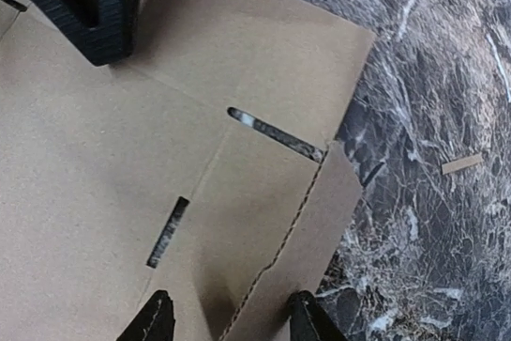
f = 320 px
(1) Is it a move to the right to line the TCP up with the cardboard near (70, 164)? Format: JSON
Solution: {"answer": false}
(2) How far left/right must the TCP travel to sit in line with the slit near (181, 205)? Report lengths in centimetres. Format: JSON Positive means right.
Solution: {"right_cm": -1.9}
(3) What is the forward (approach-axis) distance from the jaw tips to the slit near (181, 205)? Report lengths in centimetres. Format: JSON
Solution: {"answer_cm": 3.4}
(4) In the picture from the camera on the wrist, what's the up/down difference between the cardboard near (70, 164) and the gripper's direction line? Report lengths in centimetres. Format: JSON Use signs: + is down.
Solution: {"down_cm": -3.0}
